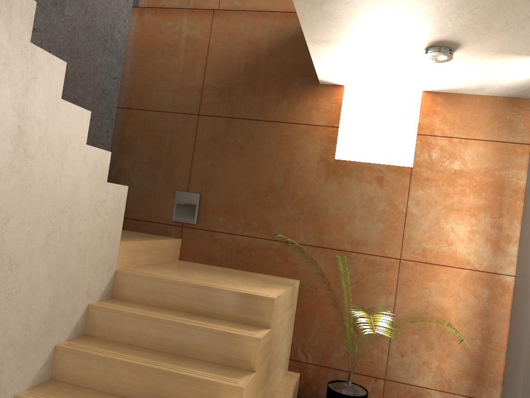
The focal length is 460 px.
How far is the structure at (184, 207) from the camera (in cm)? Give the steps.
Endpoints: (188, 192), (183, 222)
Physical size ≈ 26.4 cm
Size in the image = sqrt((188 - 183)^2 + (222 - 192)^2) = 30 px
Depth = focal length * physical size / size in the image = 460 * 26.4 / 30 = 404.8 cm
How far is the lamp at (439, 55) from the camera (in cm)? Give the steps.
Endpoints: (425, 53), (453, 53)
Physical size ≈ 17.1 cm
Size in the image = 453 - 425 = 28 px
Depth = focal length * physical size / size in the image = 460 * 17.1 / 28 = 280.9 cm
